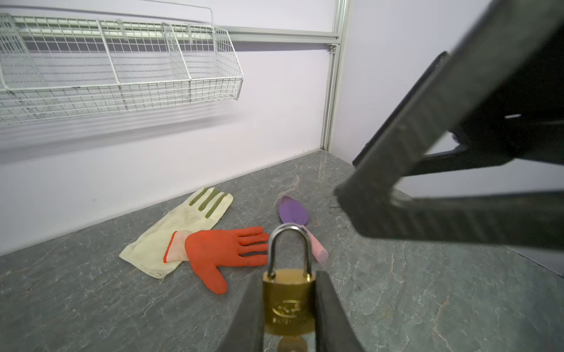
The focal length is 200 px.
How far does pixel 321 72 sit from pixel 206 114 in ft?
1.487

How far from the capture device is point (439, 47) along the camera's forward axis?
1.658 feet

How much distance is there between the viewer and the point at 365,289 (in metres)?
0.363

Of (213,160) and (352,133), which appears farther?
(352,133)

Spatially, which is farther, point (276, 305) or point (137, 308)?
point (137, 308)

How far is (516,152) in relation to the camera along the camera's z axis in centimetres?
10.5

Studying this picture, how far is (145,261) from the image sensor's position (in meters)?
0.394

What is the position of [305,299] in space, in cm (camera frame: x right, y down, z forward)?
(0.7, 4.5, 7.6)

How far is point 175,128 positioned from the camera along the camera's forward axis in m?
0.542

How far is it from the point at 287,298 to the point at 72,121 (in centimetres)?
59.5

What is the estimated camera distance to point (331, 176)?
0.680 metres

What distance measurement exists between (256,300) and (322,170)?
26.00 inches

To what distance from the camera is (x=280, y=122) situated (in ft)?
2.408

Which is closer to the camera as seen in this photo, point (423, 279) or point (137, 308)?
point (137, 308)

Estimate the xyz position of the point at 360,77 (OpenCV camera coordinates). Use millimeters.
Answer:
(263, -314, 695)

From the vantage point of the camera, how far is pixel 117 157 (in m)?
0.490

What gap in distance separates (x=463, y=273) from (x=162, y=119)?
0.756 m
